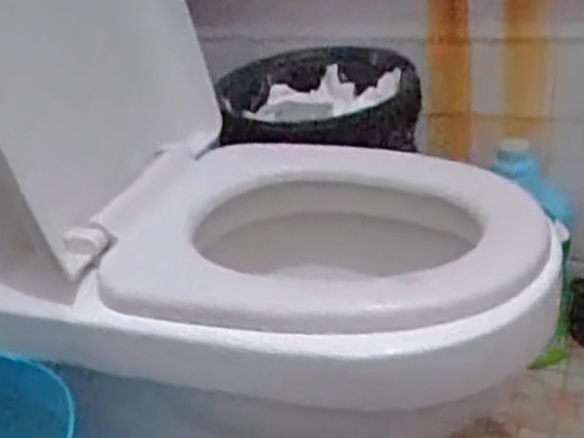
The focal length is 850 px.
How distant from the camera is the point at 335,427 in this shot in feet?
2.312

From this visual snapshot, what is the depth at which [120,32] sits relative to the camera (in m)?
0.926

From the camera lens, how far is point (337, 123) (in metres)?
1.053

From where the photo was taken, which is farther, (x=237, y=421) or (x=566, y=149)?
(x=566, y=149)

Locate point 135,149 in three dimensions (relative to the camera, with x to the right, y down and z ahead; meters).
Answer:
(-0.187, -0.083, 1.015)

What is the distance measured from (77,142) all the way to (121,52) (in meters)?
0.131

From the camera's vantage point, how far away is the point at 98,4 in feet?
2.950

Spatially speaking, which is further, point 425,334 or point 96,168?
point 96,168

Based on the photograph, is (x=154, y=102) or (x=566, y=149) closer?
(x=154, y=102)

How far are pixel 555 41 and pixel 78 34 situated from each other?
24.29 inches

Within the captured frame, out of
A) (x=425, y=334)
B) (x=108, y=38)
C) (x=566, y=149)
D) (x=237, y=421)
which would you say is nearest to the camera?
(x=425, y=334)

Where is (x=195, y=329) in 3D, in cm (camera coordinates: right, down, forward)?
(-7.8, 9.0, 68.7)

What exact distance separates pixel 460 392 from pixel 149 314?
264 mm

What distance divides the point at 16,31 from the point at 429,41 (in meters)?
0.572

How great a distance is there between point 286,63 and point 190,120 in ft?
1.135

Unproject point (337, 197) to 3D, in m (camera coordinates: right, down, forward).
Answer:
(0.049, -0.023, 0.907)

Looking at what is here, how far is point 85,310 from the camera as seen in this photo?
2.406 feet

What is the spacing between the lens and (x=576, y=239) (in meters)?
1.207

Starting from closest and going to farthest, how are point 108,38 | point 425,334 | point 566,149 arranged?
point 425,334, point 108,38, point 566,149

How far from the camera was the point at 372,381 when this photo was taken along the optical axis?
657 mm

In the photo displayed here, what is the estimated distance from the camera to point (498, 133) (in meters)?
1.175

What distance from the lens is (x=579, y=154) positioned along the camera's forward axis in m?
1.147

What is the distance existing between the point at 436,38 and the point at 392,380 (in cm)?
65.5
